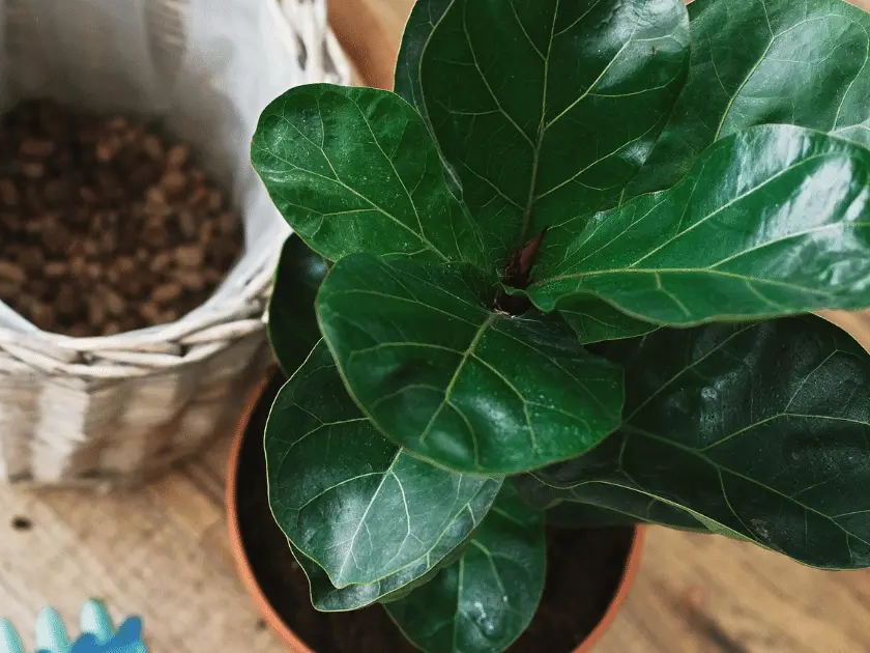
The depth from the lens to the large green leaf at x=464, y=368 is 577 mm.
